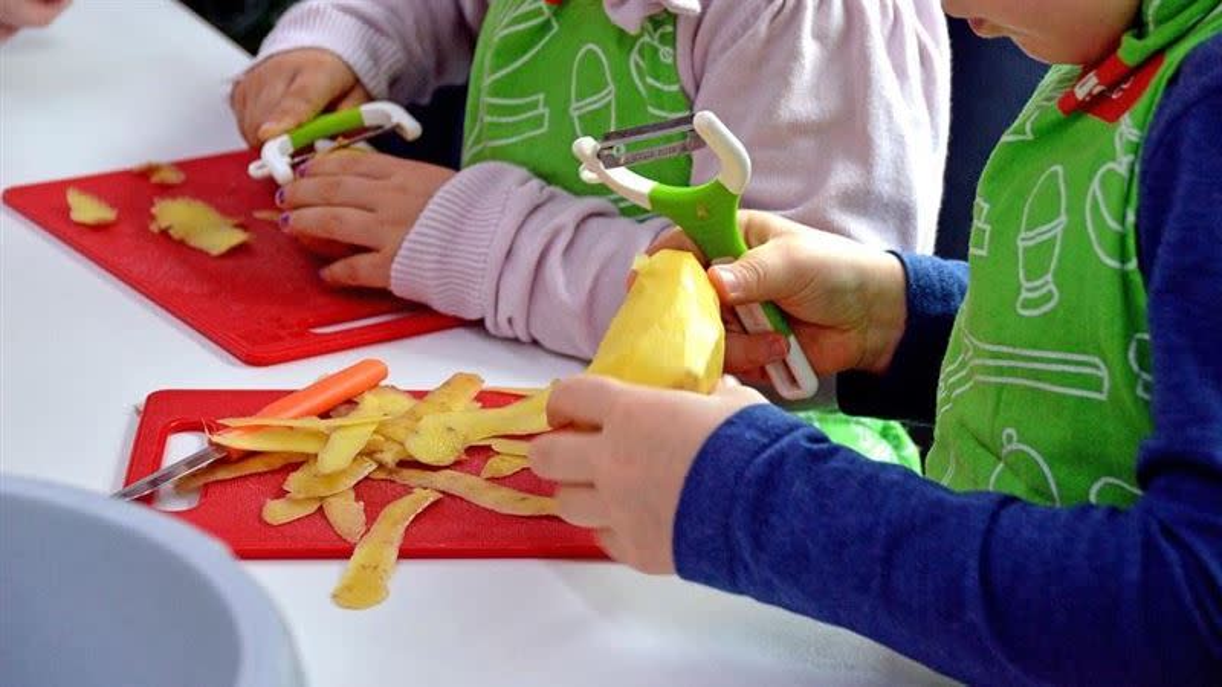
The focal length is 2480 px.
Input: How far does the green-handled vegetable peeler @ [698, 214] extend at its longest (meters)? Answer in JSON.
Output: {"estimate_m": 0.146}
